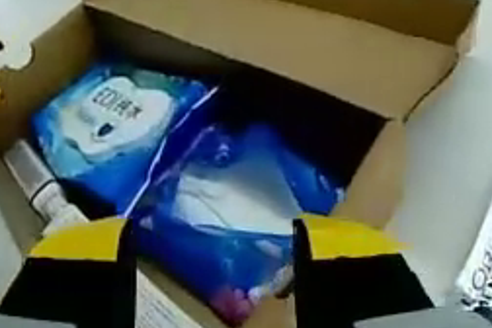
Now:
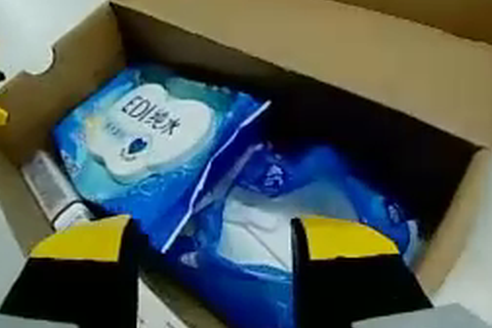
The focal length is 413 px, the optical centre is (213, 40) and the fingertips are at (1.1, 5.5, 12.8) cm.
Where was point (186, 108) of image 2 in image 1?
[148, 96]
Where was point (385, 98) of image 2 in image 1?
[310, 80]
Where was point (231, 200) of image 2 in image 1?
[186, 173]
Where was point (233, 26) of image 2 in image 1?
[191, 24]
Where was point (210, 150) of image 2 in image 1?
[166, 130]
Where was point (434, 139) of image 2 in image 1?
[349, 114]
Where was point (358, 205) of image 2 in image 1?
[290, 174]
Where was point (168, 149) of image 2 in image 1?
[132, 131]
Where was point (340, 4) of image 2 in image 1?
[288, 4]
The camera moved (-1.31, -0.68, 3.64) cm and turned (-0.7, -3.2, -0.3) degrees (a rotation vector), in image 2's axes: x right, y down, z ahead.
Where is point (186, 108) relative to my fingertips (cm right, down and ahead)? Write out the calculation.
Match in image 1: (148, 96)
Lens distortion: small
Corrected for the turn = (148, 96) rotated by (0.7, 3.2, 0.3) degrees = (171, 90)
Disparity in y = 90 - 108 = -18 px
Pixels from centre = 90 - 40 = 50 px
Depth = (focal length * move down - pixels from centre * move ahead) / disparity = (413 * (-0.68) - 50 * 3.64) / (-18) = (-280.84 - 182) / (-18) = -462.84 / (-18) = 25.7 cm
Right of the camera = (x - centre x) * depth / focal length = (186 - 213) * 25.7 / 413 = -1.7 cm
Down from the camera = (y - centre y) * depth / focal length = (108 - 40) * 25.7 / 413 = 4.2 cm
From the fingertips = (right, down, depth) - fingertips = (-1.7, 4.2, 25.7) - (1.1, 5.5, 12.8) = (-2.8, -1.3, 12.9) cm
Between the fingers? no
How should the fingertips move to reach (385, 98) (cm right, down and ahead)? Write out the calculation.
Match in image 1: (310, 80)
Lens distortion: too large to triangulate
Depth ≈ 16.2 cm
Right of the camera ≈ 7.3 cm
Down from the camera ≈ 2.5 cm
From the fingertips = (right, down, depth) - fingertips = (7.3, 2.5, 16.2) - (1.1, 5.5, 12.8) = (6.2, -3.0, 3.4) cm
Between the fingers? no
